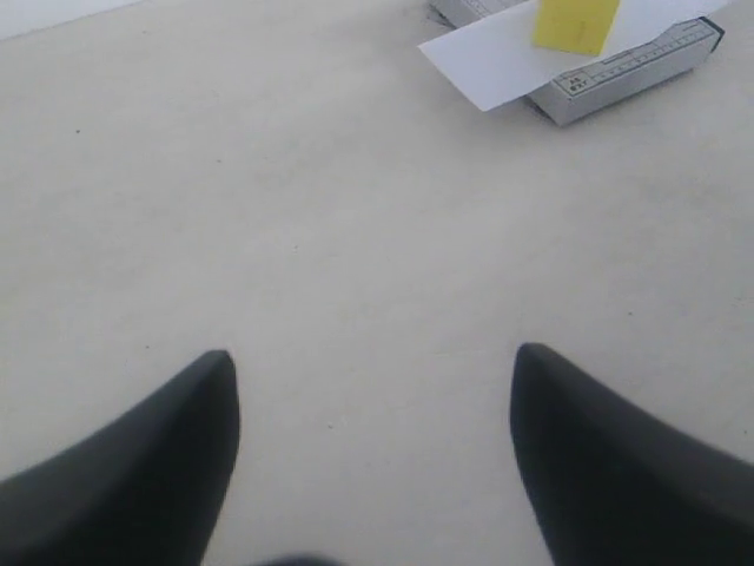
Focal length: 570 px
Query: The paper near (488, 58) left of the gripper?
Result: No.
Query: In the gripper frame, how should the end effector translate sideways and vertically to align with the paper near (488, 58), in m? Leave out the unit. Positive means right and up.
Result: 0.112, 0.059
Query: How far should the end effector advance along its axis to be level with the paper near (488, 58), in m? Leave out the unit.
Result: 0.427
